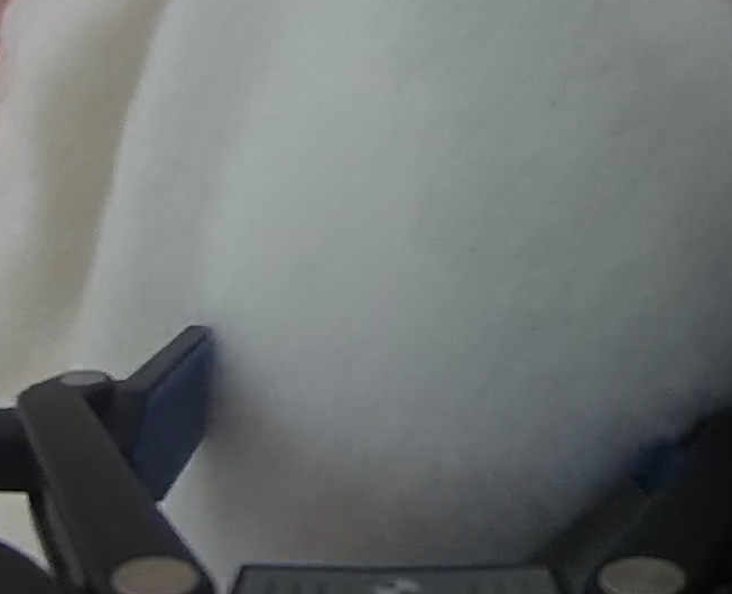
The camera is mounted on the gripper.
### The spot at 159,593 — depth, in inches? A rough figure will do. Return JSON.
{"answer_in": 2}

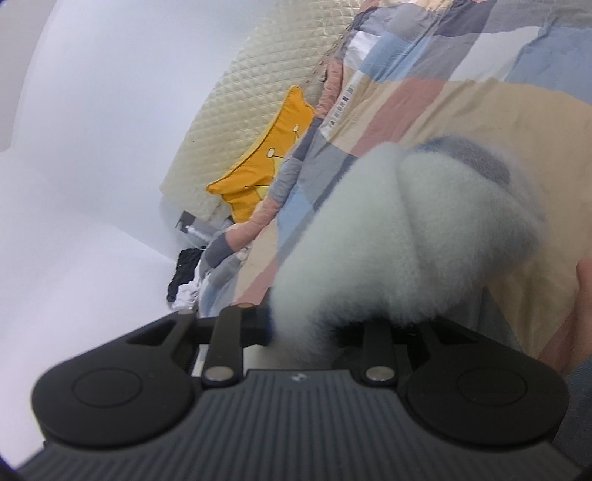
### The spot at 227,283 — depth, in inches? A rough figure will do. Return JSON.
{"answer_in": 38}

